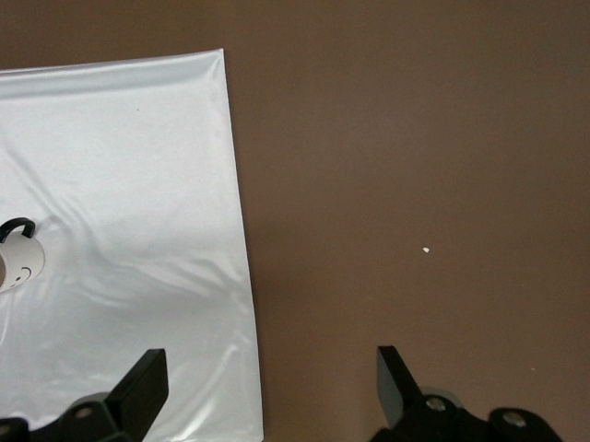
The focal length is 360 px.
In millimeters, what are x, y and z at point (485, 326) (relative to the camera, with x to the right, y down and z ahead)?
(330, 182, 620)

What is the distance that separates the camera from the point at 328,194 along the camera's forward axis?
1.945 ft

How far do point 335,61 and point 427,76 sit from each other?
15.0 centimetres

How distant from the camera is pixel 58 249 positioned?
23.78 inches

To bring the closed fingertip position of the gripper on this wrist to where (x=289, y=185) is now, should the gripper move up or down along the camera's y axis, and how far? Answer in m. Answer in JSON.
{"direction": "up", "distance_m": 0.121}

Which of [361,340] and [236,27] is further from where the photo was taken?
[361,340]

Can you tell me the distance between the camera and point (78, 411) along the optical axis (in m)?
0.102

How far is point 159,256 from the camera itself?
0.606 m

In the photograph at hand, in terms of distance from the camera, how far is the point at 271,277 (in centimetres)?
61.1

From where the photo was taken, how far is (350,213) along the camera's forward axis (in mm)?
596

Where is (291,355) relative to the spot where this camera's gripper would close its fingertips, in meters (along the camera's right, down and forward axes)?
(0.001, 0.176, 0.466)

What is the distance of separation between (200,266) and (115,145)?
0.802ft

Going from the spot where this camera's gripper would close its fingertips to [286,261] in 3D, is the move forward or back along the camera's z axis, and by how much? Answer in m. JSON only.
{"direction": "forward", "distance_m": 0.444}

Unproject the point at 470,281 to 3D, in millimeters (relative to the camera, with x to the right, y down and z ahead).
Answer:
(298, 101, 610)

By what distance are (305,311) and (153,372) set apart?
49.9 centimetres

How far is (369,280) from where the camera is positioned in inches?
24.05

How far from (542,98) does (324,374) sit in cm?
59.0

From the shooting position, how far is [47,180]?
58.9 cm

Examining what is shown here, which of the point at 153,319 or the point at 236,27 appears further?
the point at 153,319

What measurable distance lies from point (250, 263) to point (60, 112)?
0.397m

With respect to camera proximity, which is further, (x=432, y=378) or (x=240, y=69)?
(x=432, y=378)

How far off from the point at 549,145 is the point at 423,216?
23.5 cm

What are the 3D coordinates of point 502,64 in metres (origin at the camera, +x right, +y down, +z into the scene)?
(0.328, -0.252, 0.564)

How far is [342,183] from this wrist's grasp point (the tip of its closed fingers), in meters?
0.452

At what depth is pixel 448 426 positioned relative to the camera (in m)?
0.095
